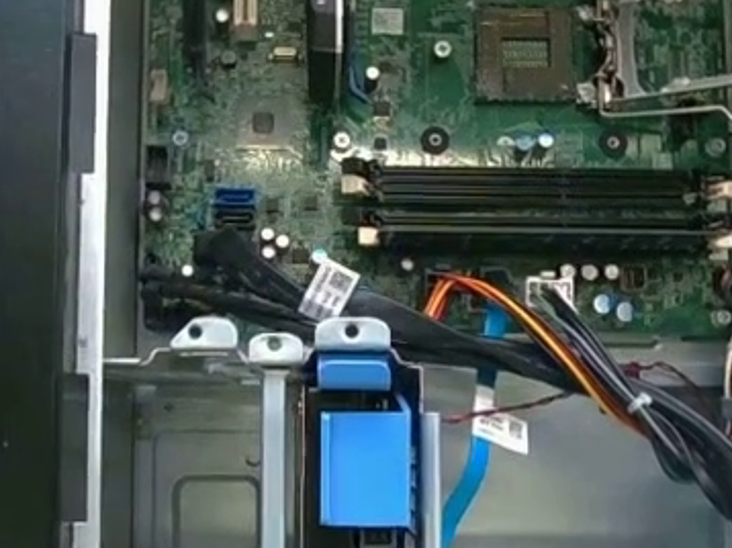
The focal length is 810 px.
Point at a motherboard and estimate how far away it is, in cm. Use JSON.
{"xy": [381, 37], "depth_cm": 33.9}
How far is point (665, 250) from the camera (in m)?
0.329
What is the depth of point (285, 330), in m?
0.272
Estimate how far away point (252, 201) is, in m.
0.326
